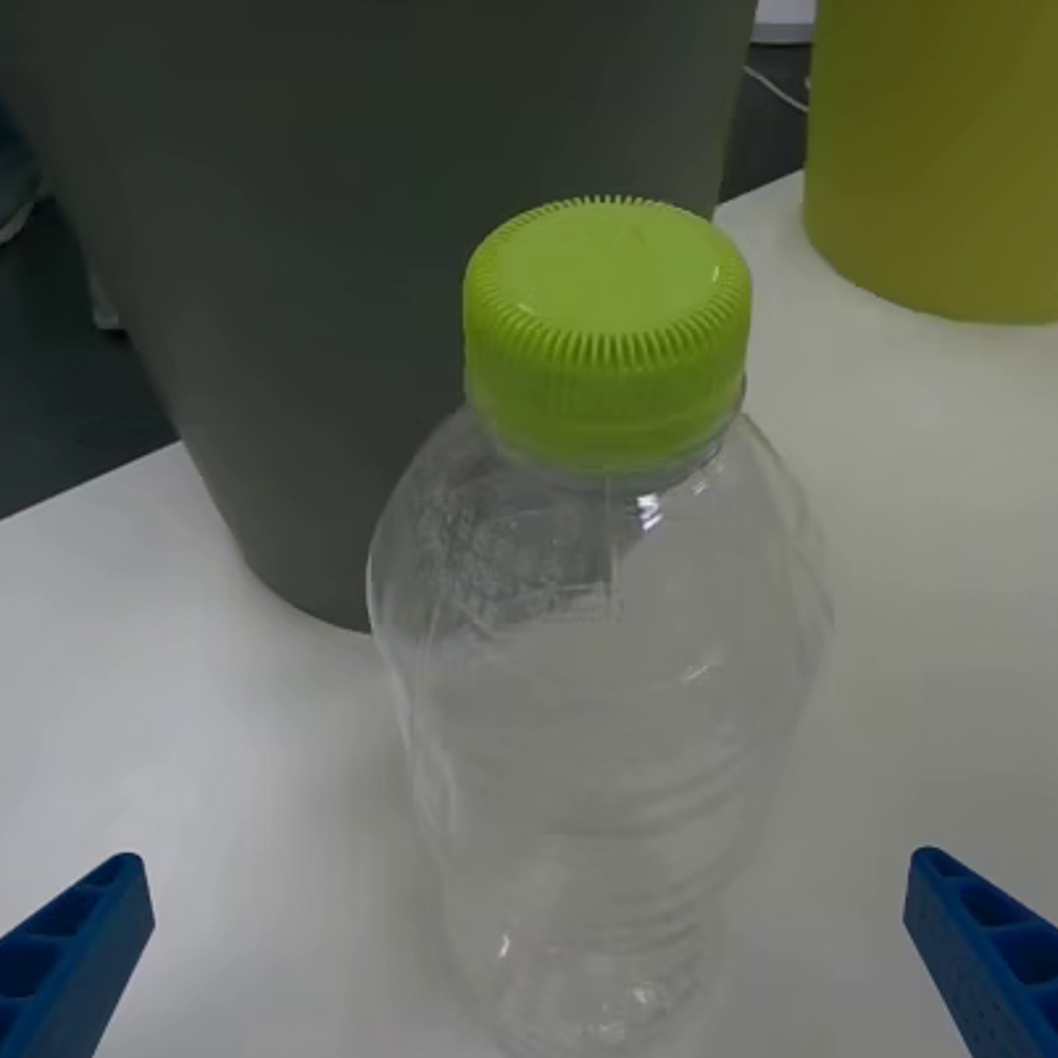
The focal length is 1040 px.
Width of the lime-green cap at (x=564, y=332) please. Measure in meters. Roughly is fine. approximately 0.03 meters
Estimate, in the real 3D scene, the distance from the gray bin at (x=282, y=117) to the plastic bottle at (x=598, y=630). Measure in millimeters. approximately 123 millimeters
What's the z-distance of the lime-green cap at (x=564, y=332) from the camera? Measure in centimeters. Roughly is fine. approximately 10 centimeters
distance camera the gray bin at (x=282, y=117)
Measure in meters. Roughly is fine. approximately 0.19 meters
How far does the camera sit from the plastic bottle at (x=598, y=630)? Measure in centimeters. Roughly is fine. approximately 13 centimeters
